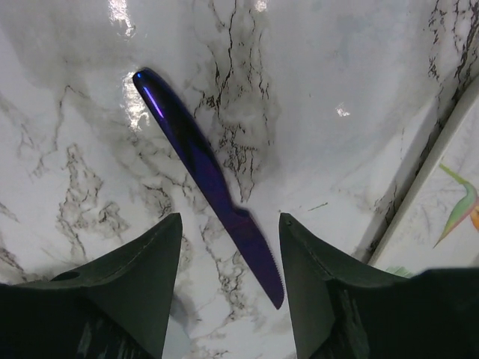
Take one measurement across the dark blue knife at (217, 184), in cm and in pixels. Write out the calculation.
Actual size ≈ 1.5 cm
Opposite edges: (203, 193), (225, 179)
Size in pixels = √((225 − 203)² + (193 − 179)²) = 26 px
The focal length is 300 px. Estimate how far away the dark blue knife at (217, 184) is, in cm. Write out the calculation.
Distance = focal length × actual size ÷ size in pixels = 300 × 1.5 ÷ 26 = 17.3 cm
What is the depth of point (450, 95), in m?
0.15
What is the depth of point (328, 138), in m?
0.16
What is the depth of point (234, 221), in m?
0.19
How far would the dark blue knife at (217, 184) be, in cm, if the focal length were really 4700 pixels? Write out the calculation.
Distance = focal length × actual size ÷ size in pixels = 4700 × 1.5 ÷ 26 = 271.2 cm
